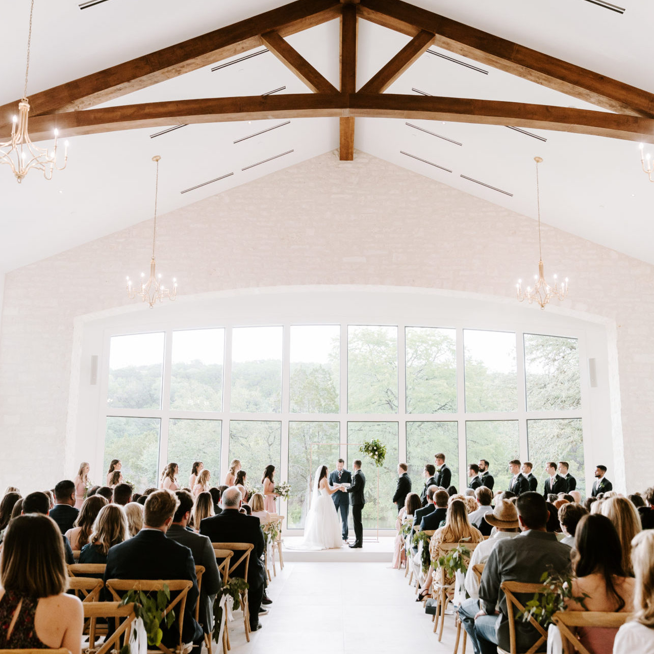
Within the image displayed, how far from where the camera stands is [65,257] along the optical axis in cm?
1077

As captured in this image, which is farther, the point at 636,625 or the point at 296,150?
the point at 296,150

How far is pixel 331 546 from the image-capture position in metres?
10.2

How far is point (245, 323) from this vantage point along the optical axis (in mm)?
12531

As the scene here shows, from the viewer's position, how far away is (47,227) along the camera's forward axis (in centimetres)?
973

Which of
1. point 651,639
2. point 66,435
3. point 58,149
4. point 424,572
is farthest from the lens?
point 66,435

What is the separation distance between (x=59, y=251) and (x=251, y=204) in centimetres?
322

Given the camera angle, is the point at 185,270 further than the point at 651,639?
Yes

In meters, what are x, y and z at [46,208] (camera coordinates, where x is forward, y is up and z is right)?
(9.15, 1.65, -3.90)

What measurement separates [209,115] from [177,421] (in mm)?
6623

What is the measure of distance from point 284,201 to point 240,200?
0.76 m

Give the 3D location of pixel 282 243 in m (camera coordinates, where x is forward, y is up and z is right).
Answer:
(11.05, 1.41, -0.74)

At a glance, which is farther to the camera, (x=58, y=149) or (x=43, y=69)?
(x=58, y=149)

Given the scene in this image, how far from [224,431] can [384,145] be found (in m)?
5.88

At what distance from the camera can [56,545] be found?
218cm

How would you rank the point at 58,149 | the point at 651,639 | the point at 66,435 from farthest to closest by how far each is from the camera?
the point at 66,435 → the point at 58,149 → the point at 651,639

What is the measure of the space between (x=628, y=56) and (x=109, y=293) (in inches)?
320

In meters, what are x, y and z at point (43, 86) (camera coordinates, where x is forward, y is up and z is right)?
(6.75, 2.47, -2.92)

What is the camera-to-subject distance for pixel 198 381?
12404mm

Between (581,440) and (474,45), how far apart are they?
737cm

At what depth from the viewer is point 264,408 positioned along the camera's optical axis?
40.5 feet

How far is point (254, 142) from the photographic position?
10097 mm

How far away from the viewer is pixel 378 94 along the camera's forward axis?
23.4ft
